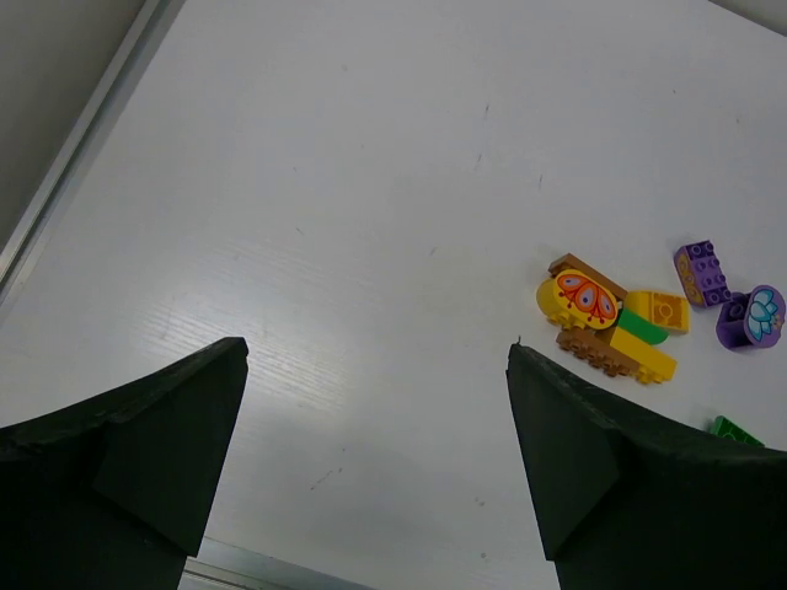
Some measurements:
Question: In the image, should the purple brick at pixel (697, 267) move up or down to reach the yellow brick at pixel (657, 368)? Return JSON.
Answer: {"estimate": "down"}

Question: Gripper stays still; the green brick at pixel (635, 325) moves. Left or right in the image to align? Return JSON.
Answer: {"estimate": "left"}

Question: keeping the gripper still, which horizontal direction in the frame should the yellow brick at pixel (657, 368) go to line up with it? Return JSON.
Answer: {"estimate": "left"}

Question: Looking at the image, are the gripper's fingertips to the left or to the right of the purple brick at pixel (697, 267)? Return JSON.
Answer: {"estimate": "left"}

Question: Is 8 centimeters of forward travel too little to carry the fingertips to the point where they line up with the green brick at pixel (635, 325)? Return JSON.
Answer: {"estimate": true}

